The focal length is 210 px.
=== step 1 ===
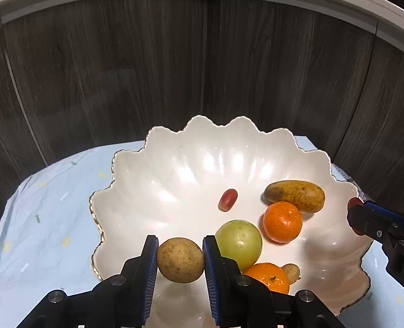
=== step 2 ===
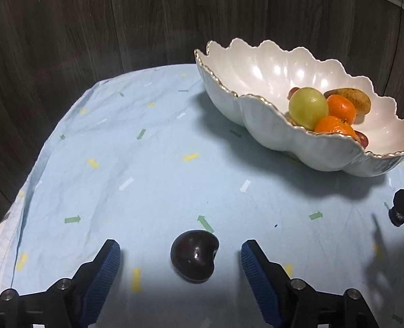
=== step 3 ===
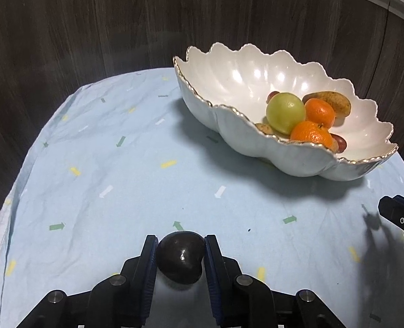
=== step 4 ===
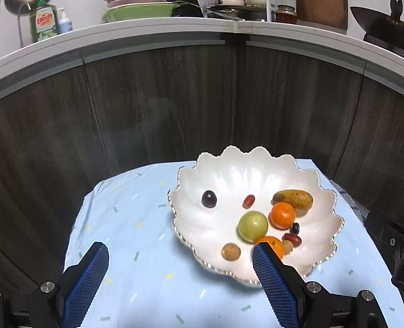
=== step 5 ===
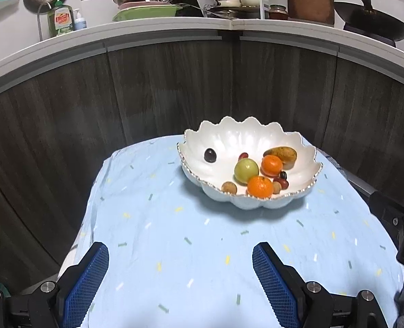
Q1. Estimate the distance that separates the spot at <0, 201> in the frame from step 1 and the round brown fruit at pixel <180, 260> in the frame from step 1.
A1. 41 centimeters

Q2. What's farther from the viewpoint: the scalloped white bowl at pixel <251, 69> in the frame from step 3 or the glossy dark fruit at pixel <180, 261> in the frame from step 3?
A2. the scalloped white bowl

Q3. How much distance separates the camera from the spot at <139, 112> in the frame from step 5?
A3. 58 centimeters

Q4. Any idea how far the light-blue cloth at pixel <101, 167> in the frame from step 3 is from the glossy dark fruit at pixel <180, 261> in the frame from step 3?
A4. 13 centimeters

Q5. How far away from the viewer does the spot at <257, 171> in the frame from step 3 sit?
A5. 20 centimeters

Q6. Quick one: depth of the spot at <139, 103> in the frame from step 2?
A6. 26 centimeters

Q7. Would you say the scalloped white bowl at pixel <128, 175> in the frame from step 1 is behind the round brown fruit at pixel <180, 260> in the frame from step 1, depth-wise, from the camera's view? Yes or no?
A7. yes

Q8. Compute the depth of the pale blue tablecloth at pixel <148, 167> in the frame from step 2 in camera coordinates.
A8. 18 centimeters

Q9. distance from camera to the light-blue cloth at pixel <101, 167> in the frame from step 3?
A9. 18 centimeters

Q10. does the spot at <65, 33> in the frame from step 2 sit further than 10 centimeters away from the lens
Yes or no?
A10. yes

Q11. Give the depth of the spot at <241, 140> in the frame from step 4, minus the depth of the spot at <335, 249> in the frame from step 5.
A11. 47 centimeters

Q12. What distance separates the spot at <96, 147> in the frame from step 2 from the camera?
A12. 20 centimeters

